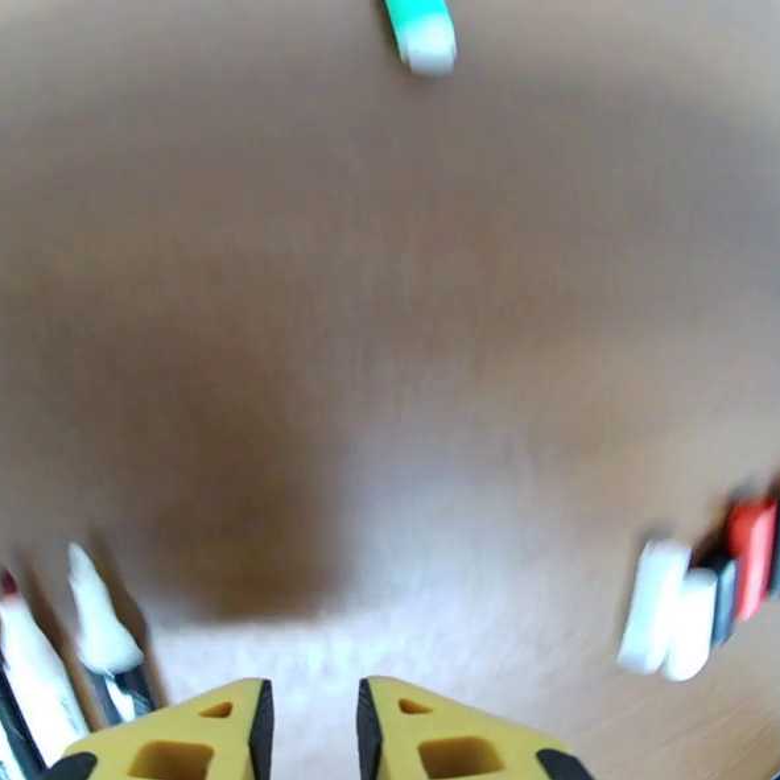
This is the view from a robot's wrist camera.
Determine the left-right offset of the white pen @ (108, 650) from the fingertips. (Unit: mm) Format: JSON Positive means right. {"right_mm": -51}
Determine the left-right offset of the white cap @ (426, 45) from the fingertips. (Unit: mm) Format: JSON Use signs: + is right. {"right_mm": 24}
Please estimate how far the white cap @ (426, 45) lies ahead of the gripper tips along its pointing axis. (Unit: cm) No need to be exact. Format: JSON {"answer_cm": 9}
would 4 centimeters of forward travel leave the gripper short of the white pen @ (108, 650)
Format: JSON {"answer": false}
